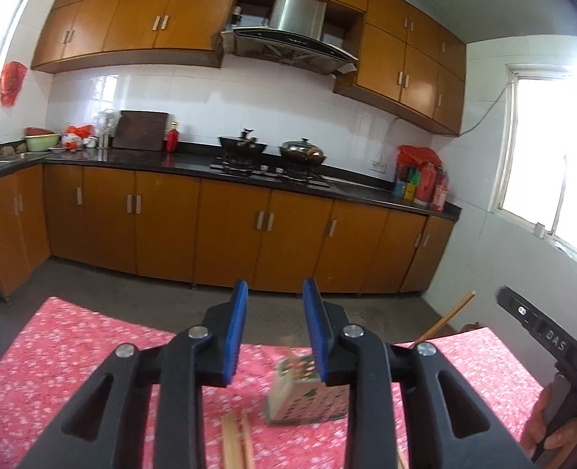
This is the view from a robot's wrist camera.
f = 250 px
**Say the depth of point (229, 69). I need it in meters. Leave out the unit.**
1.48

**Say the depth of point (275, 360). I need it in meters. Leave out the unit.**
0.40

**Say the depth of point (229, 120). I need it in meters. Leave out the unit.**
1.63

